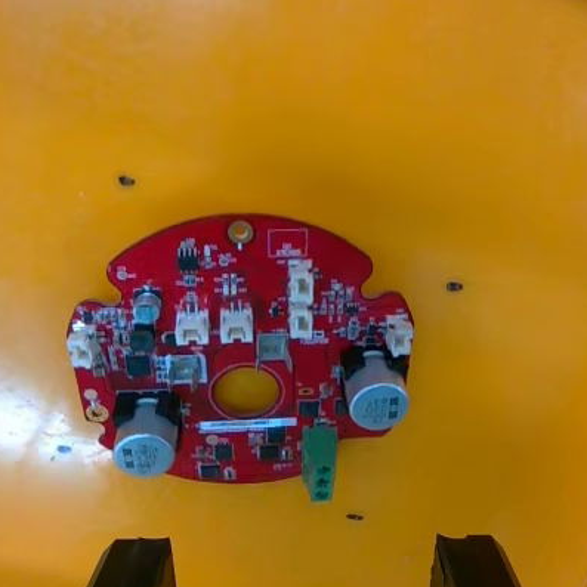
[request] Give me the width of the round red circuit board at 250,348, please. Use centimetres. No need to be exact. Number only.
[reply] 9
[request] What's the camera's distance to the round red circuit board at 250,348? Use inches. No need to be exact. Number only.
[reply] 6
